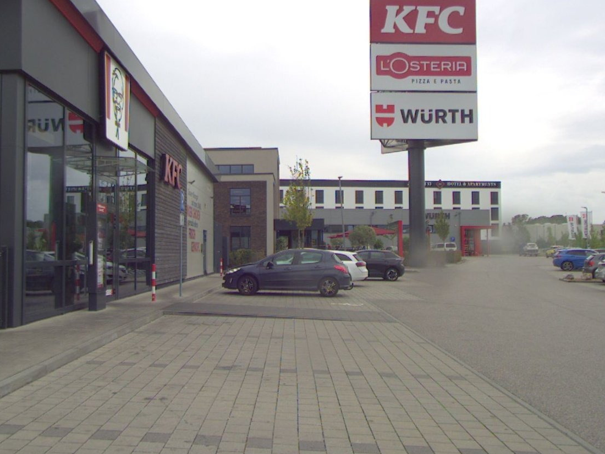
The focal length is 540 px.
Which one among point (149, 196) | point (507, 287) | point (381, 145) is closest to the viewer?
point (149, 196)

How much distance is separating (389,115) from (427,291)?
81.1 ft

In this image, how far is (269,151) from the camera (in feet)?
151

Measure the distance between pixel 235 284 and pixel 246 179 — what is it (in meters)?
25.5

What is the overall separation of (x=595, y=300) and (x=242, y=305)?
1085cm

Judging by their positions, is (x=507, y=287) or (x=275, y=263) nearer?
(x=275, y=263)

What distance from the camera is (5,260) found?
330 inches

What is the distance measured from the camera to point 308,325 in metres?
10.1

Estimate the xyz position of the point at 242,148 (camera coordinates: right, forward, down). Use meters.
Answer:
(-5.15, 45.95, -6.47)

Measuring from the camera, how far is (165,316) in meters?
10.4

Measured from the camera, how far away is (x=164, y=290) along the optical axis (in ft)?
50.5

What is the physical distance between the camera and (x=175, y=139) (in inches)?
830

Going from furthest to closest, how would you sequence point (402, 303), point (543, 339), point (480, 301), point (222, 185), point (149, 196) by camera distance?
point (222, 185) > point (149, 196) > point (480, 301) > point (402, 303) > point (543, 339)

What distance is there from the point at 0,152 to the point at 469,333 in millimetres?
8411

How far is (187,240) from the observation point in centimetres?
2420

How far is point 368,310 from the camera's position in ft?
41.3

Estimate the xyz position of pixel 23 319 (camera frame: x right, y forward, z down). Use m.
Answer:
(-4.83, 8.93, 1.54)

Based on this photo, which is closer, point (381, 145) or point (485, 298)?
point (485, 298)

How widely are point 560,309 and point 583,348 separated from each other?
579 centimetres

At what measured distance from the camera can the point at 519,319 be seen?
1191cm

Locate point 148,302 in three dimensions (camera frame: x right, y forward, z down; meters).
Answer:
(-3.51, 12.00, 1.65)

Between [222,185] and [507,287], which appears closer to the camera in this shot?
[507,287]

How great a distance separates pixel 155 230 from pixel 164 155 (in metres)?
2.55
